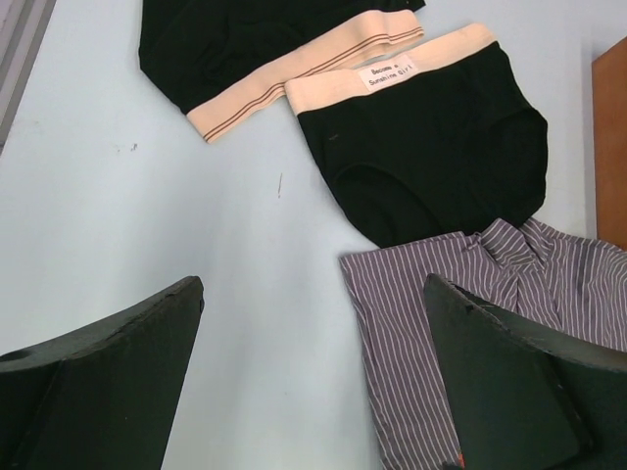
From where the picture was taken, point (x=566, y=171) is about 17.5 inches away.
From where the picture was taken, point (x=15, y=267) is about 12.3 inches away.
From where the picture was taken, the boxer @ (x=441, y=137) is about 16.2 inches away.
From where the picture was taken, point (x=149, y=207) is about 13.5 inches away.
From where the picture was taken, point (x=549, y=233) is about 16.4 inches away.
